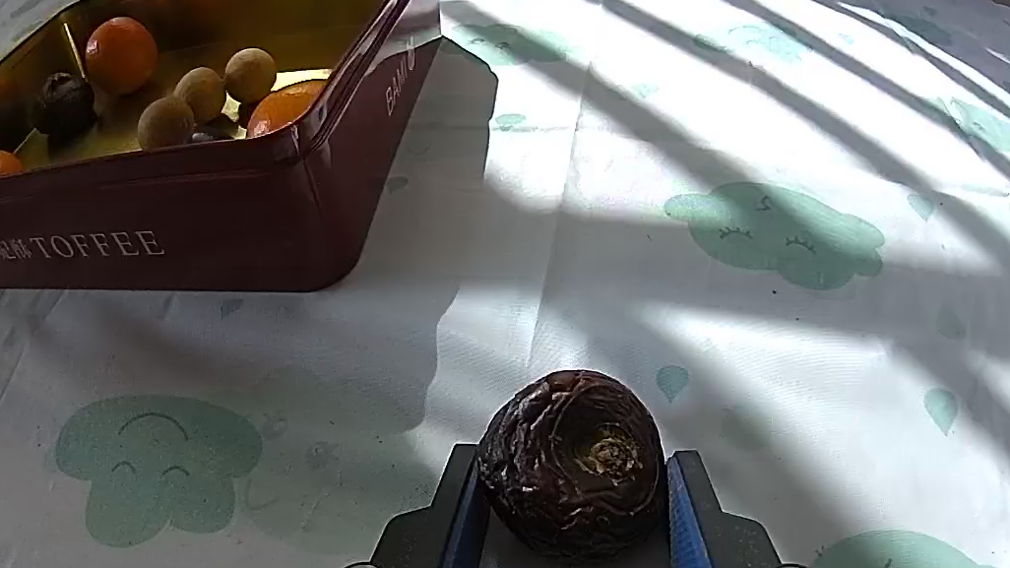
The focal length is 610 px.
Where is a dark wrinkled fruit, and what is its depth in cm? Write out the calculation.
Pixel: (569, 454)
Opposite edges: (531, 384), (618, 551)
Apparent size = √((618 − 531)² + (551 − 384)²) = 188 px
True size ≈ 3.6 cm
Distance from the camera = focal length × true size / apparent size = 610 × 3.6 / 188 = 11.7 cm
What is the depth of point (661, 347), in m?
0.152
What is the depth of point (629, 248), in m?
0.173
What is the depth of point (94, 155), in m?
0.206
